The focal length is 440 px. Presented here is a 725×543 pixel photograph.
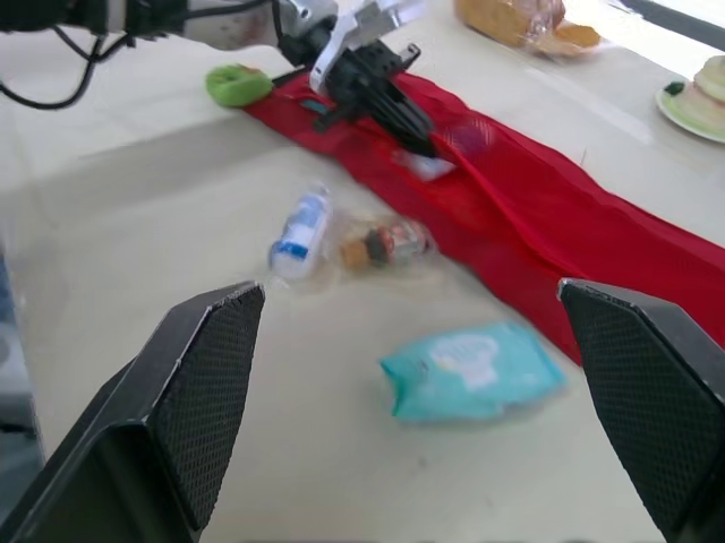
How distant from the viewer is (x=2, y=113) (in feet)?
1.274

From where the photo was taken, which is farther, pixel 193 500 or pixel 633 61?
pixel 633 61

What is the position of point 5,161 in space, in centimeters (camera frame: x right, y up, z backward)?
(-28.6, 8.7, -34.7)

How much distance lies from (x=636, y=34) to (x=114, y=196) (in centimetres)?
77.7

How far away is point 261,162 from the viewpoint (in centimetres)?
37.6

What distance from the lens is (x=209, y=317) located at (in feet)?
0.240

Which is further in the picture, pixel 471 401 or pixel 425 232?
pixel 425 232

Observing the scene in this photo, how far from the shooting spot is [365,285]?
0.297 metres

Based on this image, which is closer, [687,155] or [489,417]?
[489,417]

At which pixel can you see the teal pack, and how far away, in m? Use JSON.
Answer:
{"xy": [470, 369], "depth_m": 0.252}

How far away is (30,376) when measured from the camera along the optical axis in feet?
0.774

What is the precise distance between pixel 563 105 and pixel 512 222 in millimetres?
251

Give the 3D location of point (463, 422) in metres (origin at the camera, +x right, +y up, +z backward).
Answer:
(0.054, -0.082, -0.237)

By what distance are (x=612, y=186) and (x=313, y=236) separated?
27.9 centimetres

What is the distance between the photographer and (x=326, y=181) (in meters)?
0.366

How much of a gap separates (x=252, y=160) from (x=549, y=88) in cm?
36.7

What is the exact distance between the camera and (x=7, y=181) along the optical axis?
0.333 meters

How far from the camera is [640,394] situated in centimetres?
7.2
